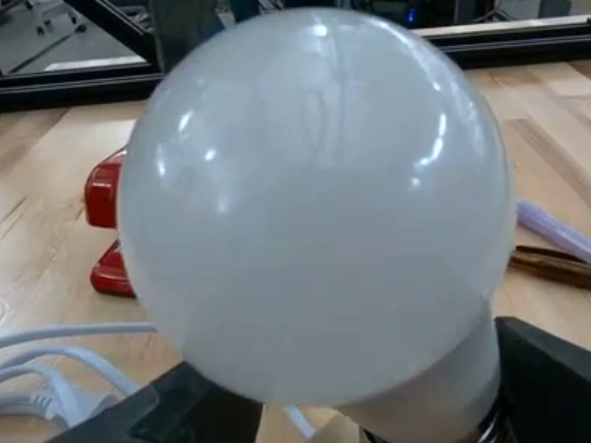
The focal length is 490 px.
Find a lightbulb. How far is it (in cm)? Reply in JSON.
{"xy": [321, 207], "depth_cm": 5.4}
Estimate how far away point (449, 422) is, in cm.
8.0
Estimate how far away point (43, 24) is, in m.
3.933
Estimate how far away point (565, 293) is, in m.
0.239
